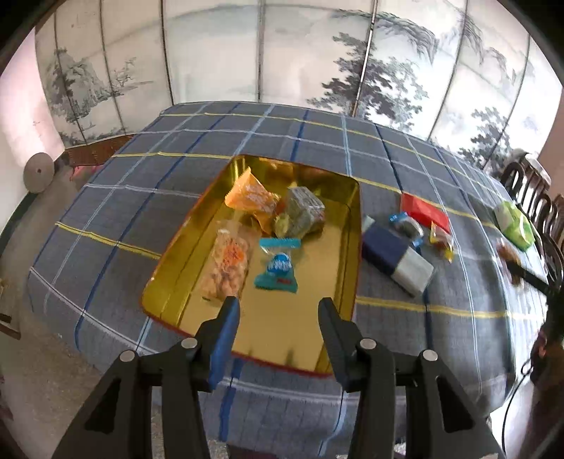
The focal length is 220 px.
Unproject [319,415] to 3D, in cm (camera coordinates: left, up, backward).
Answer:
(-3.7, -15.4, -14.8)

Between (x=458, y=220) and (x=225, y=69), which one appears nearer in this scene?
(x=458, y=220)

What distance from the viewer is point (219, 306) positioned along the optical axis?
0.686 feet

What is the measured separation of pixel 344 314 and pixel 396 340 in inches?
3.10

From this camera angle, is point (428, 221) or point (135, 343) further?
point (428, 221)

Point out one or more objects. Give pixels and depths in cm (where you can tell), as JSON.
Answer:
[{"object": "painted folding screen", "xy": [282, 53]}, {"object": "green packet", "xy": [515, 224]}, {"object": "gold tin", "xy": [355, 247], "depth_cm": 21.5}, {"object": "grey-green packet", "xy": [303, 212], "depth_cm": 21.3}, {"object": "orange packet", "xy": [252, 198], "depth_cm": 26.0}, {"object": "blue sweet packet", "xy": [279, 267], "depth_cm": 20.9}]

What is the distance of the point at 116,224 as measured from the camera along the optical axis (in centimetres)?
26.2

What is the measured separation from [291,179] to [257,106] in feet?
1.32

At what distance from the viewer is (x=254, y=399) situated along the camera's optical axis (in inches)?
6.15

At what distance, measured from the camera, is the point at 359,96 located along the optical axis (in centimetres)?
81.0

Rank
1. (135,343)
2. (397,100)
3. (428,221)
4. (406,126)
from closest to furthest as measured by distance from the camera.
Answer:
(135,343) → (428,221) → (397,100) → (406,126)

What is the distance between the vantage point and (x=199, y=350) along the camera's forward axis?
7.3cm

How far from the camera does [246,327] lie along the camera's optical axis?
19.9cm

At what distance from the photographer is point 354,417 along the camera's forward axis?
0.14m

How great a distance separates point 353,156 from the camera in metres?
0.39

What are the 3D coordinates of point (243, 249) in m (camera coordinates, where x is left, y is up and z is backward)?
(0.038, -0.006, -0.230)

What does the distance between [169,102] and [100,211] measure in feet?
3.40

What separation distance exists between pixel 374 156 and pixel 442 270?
0.907 feet
